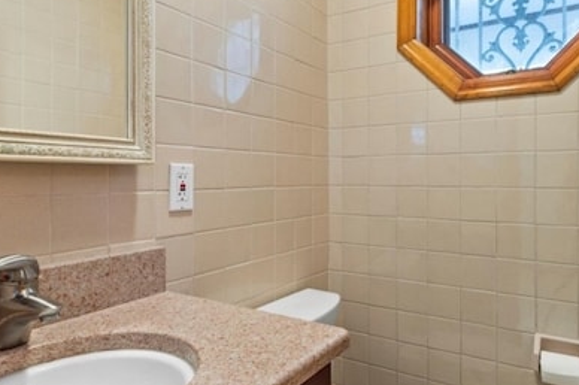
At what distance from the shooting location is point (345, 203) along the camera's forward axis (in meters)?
1.71

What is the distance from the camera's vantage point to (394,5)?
154cm

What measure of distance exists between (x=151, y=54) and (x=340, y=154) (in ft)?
2.93

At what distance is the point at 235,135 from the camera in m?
1.30

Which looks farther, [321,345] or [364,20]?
[364,20]

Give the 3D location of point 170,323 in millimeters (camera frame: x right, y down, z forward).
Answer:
(-229, 254, 860)

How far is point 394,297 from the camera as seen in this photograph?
160 cm

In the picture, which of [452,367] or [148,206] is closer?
[148,206]

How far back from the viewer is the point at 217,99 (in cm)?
124

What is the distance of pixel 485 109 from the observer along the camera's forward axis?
1375 mm

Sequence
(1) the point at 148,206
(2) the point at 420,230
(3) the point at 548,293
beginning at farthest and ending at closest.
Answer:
(2) the point at 420,230, (3) the point at 548,293, (1) the point at 148,206

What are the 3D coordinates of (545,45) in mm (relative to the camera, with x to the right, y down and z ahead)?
(868, -498, 1338)

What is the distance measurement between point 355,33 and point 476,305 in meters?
1.12

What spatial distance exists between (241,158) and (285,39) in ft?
1.63

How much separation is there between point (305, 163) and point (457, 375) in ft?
3.08

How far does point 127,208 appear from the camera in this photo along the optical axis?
3.36ft

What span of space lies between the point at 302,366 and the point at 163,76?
30.8 inches

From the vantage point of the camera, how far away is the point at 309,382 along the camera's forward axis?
72 centimetres

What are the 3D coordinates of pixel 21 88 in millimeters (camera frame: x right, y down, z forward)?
(-510, -201, 846)

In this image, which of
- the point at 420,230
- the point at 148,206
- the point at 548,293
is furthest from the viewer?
the point at 420,230

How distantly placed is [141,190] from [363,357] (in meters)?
1.13

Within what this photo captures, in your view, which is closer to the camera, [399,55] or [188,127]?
[188,127]

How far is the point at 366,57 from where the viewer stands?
5.33 feet
